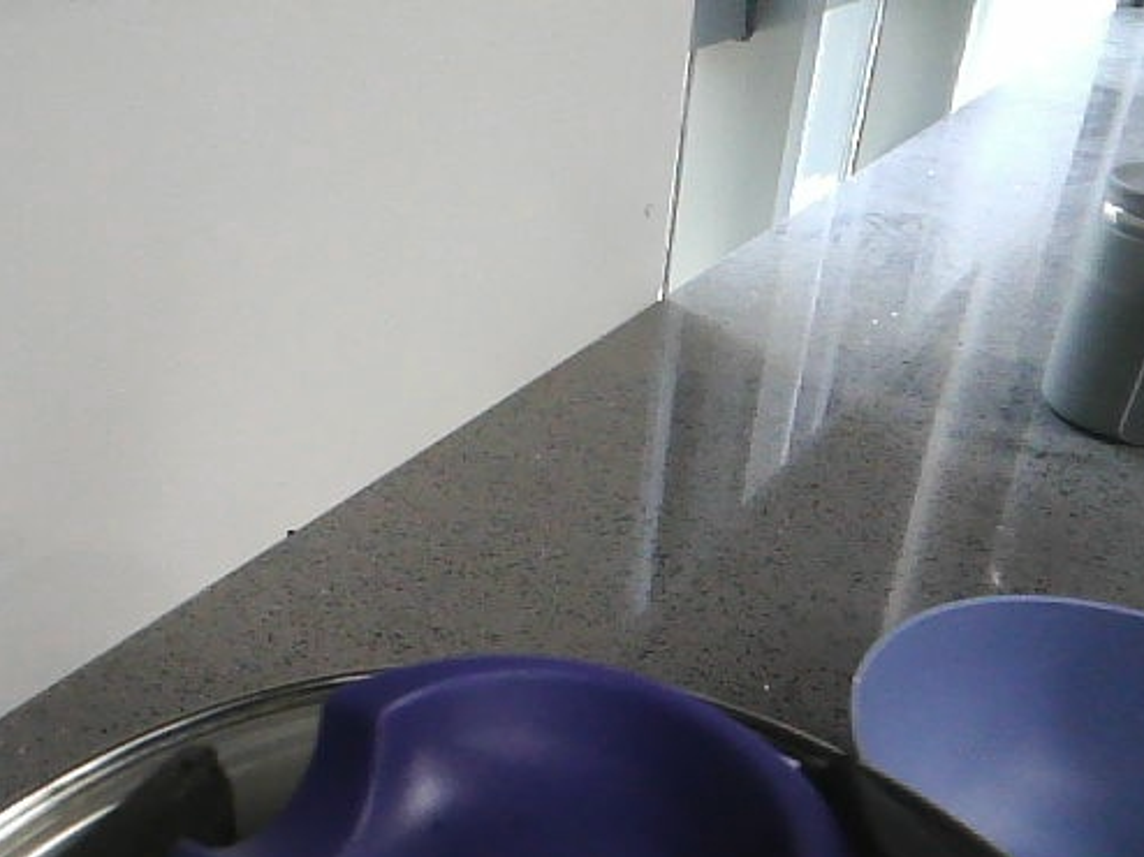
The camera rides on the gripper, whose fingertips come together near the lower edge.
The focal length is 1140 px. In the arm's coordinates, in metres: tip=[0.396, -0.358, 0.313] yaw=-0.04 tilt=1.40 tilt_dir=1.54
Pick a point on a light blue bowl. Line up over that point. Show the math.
Light blue bowl: pixel (1082, 730)
Where the gripper would land: (511, 834)
Offset right in the image ≈ 0.186 m
Offset up in the image ≈ 0.198 m
Image right, in the arm's axes = (cos(yaw), sin(yaw)) = (cos(-0.04), sin(-0.04)) = (0.999, -0.040)
Image up, in the arm's axes = (-sin(yaw), cos(yaw)) = (0.040, 0.999)
Move = offset right * image right + offset up * image up = 0.186 * (0.999, -0.040) + 0.198 * (0.040, 0.999) = (0.194, 0.190) m
Goal = tip + move = (0.396, -0.358) + (0.194, 0.190) = (0.590, -0.168) m
Length of the move = sqrt(0.194^2 + 0.190^2) = 0.272 m
Lined up to begin with (within 0.02 m)? 0.272 >= 0.02, so no
